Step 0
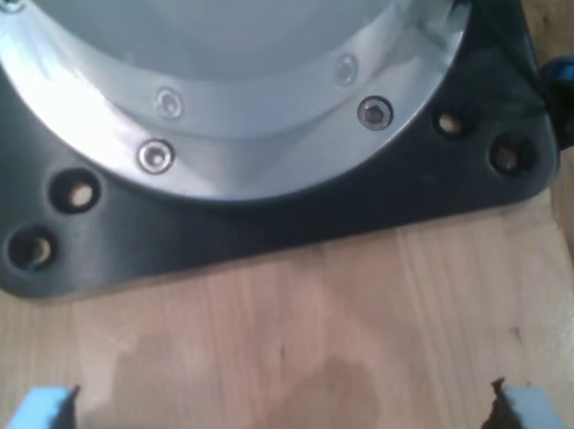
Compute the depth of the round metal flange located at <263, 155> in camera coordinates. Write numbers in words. Six inches
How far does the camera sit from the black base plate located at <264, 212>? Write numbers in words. Seven inches
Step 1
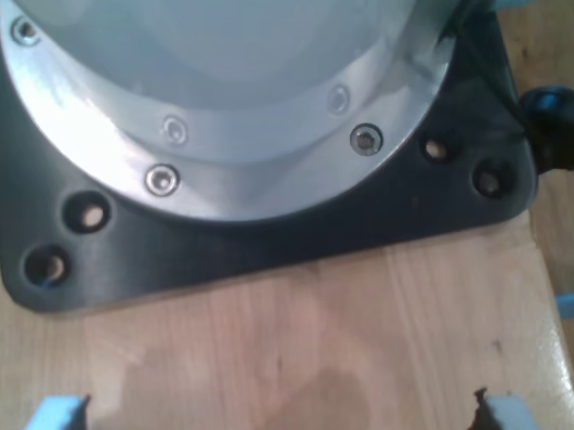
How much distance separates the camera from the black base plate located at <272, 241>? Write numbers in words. Seven inches
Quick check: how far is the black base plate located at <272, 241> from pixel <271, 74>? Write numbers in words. Three inches
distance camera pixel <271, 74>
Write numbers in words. Four inches
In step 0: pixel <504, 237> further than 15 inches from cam No
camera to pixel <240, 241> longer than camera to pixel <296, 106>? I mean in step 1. Yes
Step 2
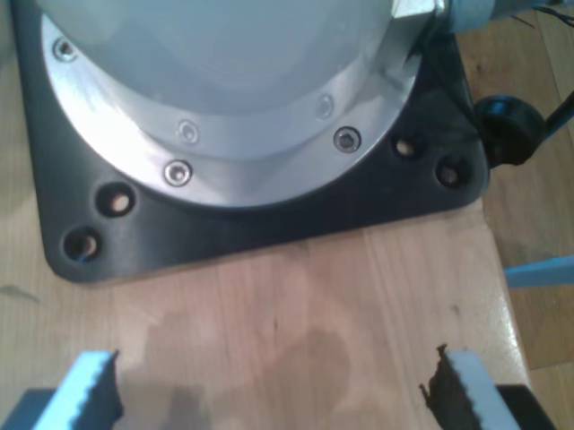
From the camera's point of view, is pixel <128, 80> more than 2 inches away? Yes
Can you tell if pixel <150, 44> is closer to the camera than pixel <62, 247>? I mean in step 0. Yes
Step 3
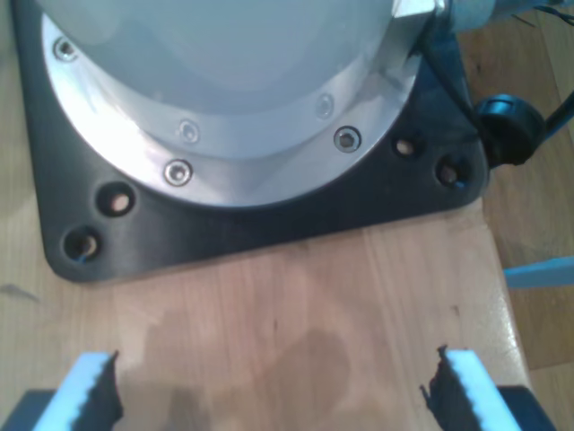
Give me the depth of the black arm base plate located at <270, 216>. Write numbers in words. Seven inches
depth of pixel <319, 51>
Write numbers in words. Three inches
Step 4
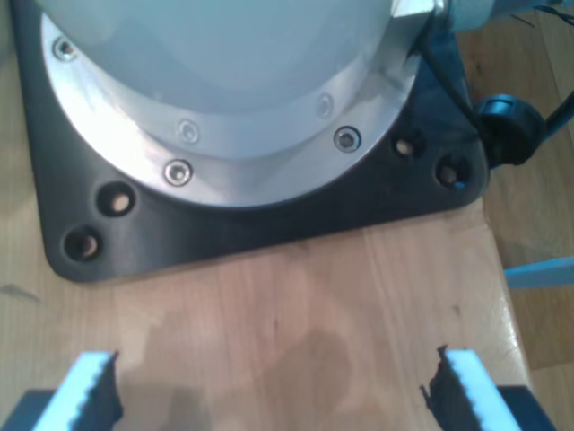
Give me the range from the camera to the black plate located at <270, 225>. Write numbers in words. Seven inches
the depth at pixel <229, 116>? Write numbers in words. Four inches
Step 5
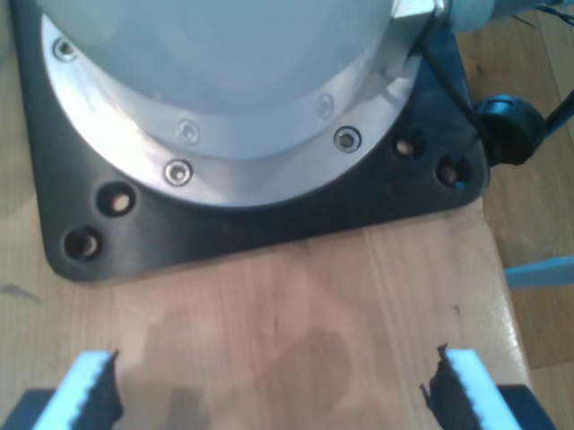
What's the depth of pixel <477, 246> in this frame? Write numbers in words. Seven inches
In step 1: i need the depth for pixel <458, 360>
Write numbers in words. Seven inches
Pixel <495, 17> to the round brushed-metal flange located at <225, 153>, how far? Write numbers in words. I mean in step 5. Three inches
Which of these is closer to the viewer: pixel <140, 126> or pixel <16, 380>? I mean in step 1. Pixel <140, 126>
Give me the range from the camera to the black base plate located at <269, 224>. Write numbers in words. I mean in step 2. Seven inches
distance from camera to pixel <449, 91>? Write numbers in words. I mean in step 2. Seven inches
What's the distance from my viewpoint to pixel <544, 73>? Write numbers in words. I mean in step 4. Forty-one inches
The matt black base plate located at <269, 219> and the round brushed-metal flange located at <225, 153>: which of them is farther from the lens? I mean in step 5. The matt black base plate
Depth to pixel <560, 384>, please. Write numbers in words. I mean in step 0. Seven inches
